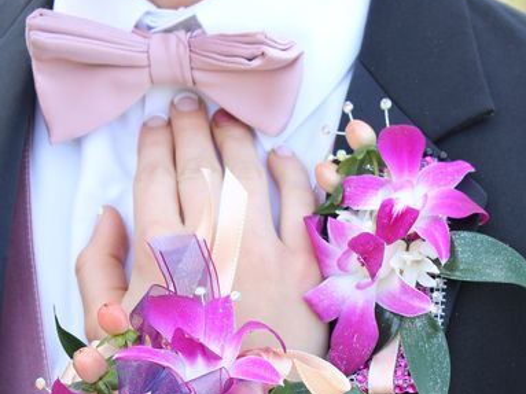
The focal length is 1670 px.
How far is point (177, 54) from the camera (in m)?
0.79
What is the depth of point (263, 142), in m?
0.82
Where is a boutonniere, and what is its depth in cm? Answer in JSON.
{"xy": [396, 265], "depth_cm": 73.6}
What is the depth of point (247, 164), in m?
0.79
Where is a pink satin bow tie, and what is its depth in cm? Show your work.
Pixel: (150, 59)
Edge pixels: (32, 65), (298, 78)
Apparent size = √((298 - 32)² + (78 - 65)²) = 266 px
True size ≈ 12.7 cm
Depth = focal length × true size / apparent size = 1670 × 12.7 / 266 = 79.7 cm
